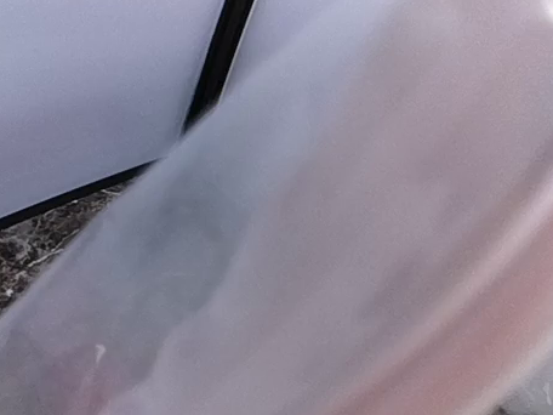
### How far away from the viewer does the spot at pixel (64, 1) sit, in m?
0.350 meters or so.

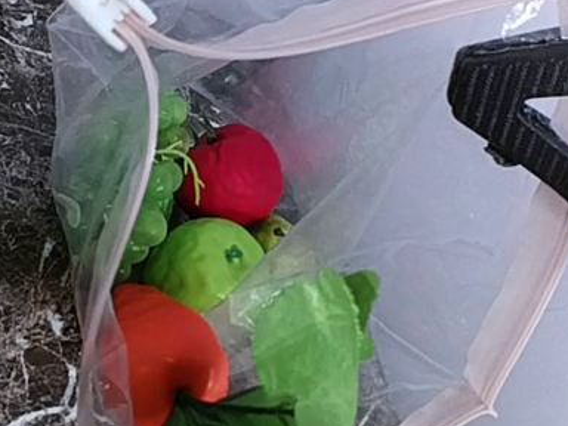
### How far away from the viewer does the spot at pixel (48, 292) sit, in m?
0.253 meters or so.

